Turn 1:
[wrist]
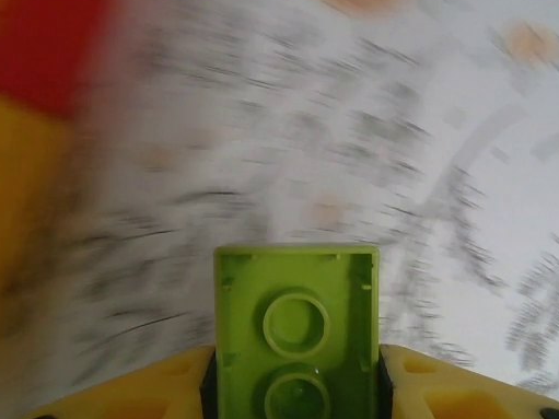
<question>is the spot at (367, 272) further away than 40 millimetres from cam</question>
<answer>yes</answer>
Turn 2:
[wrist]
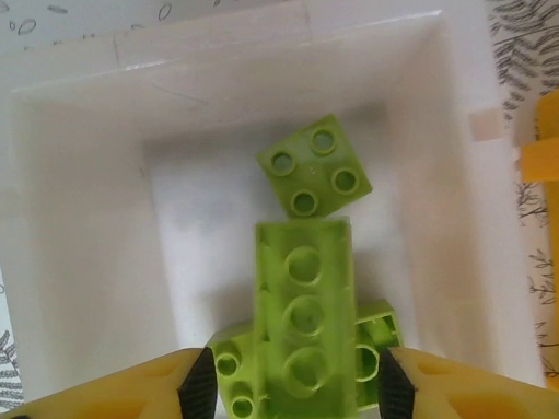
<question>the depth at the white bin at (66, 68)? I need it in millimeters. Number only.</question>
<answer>100</answer>
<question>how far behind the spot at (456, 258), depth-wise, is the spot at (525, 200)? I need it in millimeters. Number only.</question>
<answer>58</answer>
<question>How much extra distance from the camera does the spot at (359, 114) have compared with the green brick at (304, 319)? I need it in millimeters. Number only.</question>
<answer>35</answer>
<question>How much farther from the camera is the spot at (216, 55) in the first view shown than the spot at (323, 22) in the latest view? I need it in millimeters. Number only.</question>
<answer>71</answer>
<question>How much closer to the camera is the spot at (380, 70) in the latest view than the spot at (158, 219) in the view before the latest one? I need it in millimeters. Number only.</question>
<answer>39</answer>
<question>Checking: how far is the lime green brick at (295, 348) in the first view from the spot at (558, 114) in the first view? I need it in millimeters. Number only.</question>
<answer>127</answer>
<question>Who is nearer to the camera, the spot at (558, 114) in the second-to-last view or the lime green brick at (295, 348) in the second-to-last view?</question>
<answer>lime green brick at (295, 348) in the second-to-last view</answer>
